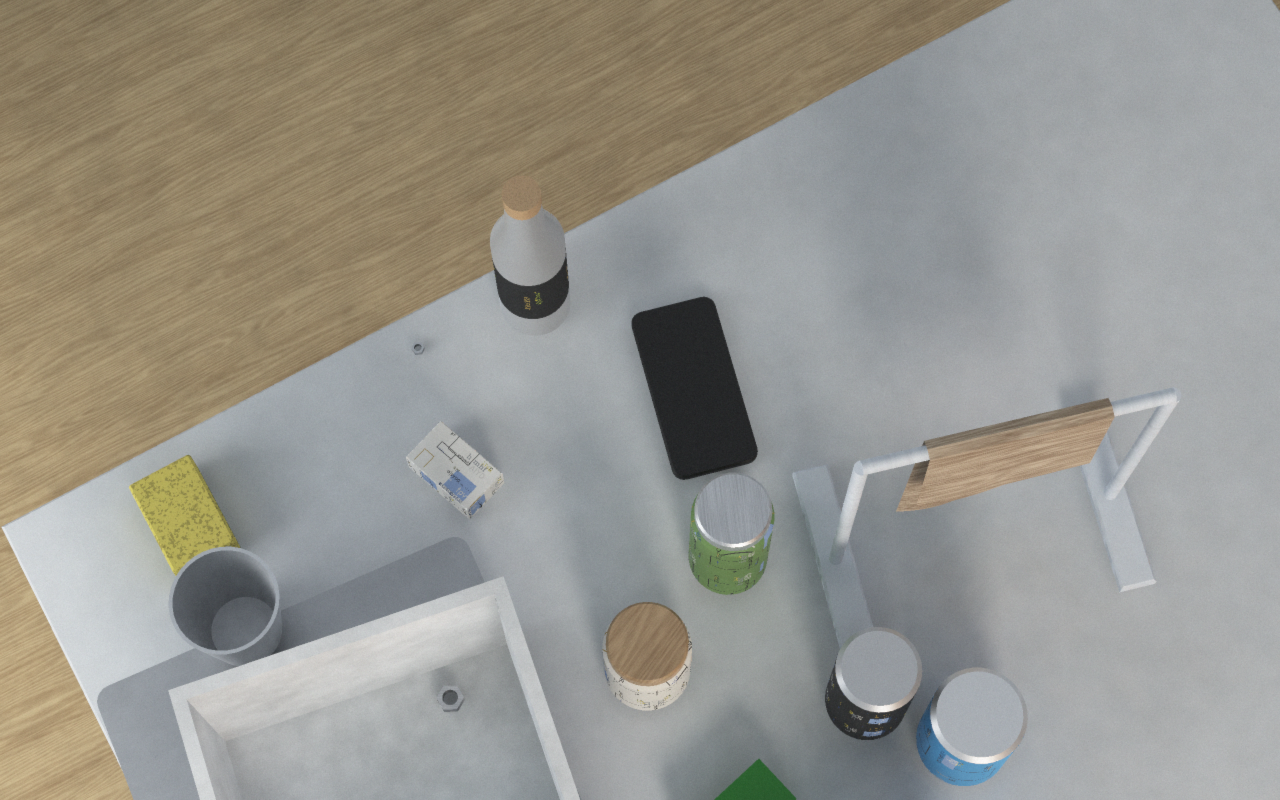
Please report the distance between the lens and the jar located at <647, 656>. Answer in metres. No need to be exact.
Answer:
1.8 m
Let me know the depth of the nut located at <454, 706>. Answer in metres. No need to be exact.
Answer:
1.9 m
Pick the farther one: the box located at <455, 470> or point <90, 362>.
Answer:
Point <90, 362>
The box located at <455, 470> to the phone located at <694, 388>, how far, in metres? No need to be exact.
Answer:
0.2 m
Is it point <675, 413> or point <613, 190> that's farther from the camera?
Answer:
Point <613, 190>
